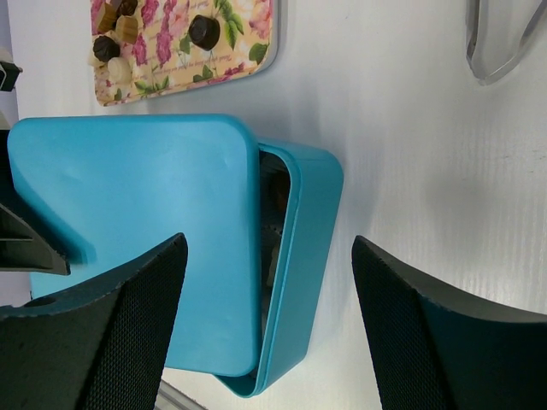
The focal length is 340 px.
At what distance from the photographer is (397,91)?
207 millimetres

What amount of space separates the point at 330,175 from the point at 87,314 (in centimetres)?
17.0

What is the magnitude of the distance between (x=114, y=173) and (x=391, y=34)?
0.641 ft

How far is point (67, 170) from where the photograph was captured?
0.222 meters

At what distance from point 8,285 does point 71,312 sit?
0.866m

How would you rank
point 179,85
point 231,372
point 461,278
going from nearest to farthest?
1. point 461,278
2. point 231,372
3. point 179,85

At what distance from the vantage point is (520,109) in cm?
16.9

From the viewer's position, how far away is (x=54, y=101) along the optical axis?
55.9 cm

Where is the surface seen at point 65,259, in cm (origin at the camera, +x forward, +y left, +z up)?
(22.8, 14.4, -3.8)

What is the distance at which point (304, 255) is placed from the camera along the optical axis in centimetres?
21.2

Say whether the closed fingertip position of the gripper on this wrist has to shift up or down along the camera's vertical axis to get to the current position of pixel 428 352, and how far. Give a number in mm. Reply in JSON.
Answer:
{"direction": "down", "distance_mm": 17}

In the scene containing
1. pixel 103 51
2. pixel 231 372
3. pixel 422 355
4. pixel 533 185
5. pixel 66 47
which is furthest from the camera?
pixel 66 47

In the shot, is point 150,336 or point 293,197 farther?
point 293,197

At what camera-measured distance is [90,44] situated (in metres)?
0.461

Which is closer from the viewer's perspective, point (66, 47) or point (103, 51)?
point (103, 51)

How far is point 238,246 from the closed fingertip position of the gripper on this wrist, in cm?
5.8

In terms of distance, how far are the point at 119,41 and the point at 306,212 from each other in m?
0.354

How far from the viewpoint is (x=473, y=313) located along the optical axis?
0.070 metres

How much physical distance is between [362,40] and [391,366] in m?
0.197

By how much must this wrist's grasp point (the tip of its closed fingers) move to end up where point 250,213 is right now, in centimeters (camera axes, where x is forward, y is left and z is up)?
(5.0, 1.1, 1.2)

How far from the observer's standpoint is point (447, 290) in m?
0.089

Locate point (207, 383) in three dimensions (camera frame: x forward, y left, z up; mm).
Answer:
(356, 72, -192)

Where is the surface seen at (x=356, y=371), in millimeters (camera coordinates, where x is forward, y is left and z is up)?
(242, -60, -122)

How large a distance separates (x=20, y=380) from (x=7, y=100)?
0.858 meters

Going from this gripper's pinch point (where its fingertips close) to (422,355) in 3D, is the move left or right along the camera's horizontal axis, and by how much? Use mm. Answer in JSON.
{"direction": "right", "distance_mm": 39}

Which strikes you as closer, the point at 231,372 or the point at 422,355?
the point at 422,355

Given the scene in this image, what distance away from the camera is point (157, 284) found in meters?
0.113
